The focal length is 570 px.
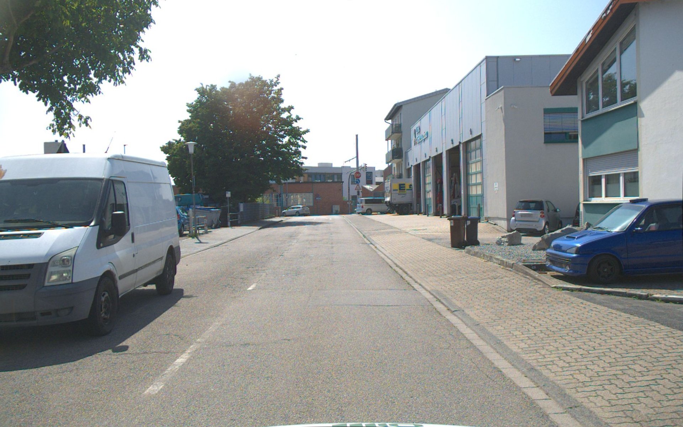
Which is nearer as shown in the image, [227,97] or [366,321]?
[366,321]

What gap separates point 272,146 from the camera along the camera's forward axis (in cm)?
5052

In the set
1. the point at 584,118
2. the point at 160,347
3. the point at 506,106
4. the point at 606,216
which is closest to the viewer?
the point at 160,347

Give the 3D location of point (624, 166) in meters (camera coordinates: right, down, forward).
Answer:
(8.31, -1.23, 17.21)

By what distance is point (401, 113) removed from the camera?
2567 inches

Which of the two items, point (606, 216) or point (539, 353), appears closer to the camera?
point (539, 353)

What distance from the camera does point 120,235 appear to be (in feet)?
24.0

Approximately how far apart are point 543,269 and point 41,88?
12.7m

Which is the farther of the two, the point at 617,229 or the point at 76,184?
the point at 617,229

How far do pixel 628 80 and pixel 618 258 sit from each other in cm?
1216

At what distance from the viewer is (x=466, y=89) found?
35.6m

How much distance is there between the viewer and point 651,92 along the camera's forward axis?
1548cm

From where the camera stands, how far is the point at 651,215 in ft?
36.6

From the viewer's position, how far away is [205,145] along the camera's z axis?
55.5 metres

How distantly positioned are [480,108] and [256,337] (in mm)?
28156

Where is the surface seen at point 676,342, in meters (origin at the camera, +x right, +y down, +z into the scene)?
(3.30, 1.26, 5.77)

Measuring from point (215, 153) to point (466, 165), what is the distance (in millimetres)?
21723

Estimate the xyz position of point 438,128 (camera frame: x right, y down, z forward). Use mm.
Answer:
(7193, -6113, 45419)

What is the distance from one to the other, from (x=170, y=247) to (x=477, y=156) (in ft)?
87.9

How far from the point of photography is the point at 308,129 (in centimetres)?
5446

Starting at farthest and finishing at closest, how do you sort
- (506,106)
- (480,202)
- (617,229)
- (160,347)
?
(480,202), (506,106), (617,229), (160,347)

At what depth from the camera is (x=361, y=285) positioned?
35.7ft

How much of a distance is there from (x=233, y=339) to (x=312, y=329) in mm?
1032
